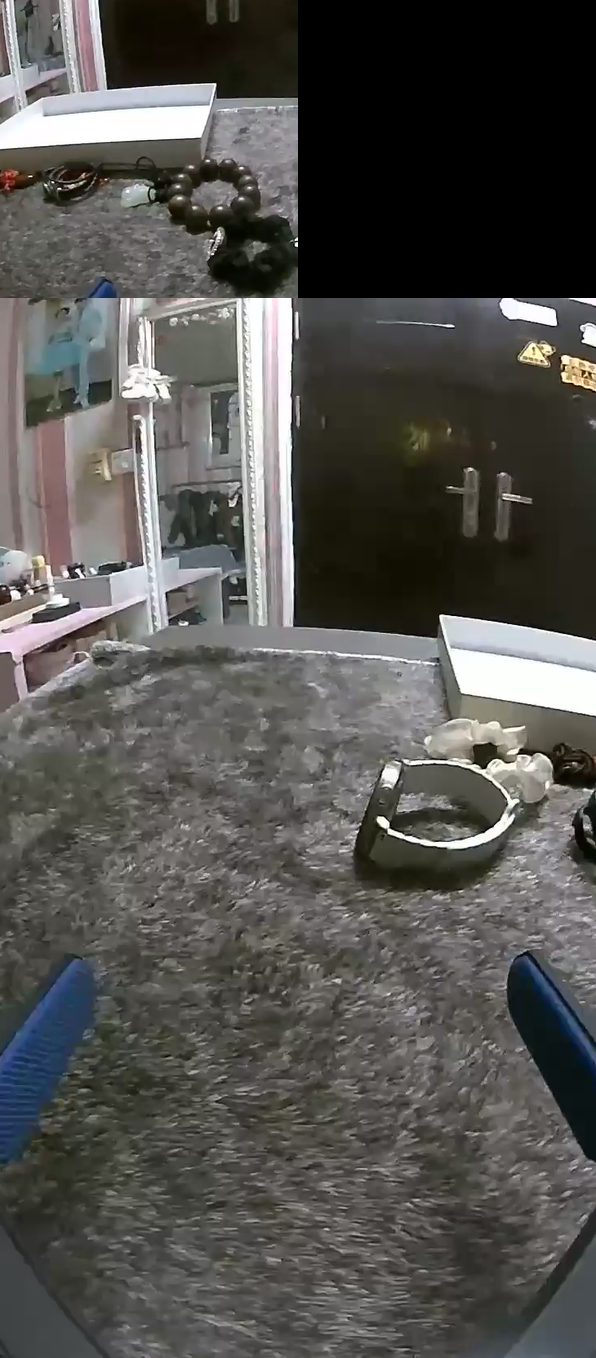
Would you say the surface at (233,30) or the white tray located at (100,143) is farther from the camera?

The surface at (233,30) is the more distant one.

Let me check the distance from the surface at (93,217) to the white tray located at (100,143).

Roughly 9.3 cm in a straight line.

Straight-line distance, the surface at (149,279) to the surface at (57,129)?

About 38.2 cm, straight-line.

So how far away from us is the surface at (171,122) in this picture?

It's about 49.3 cm away.

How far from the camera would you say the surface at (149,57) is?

It's roughly 199.3 cm from the lens.

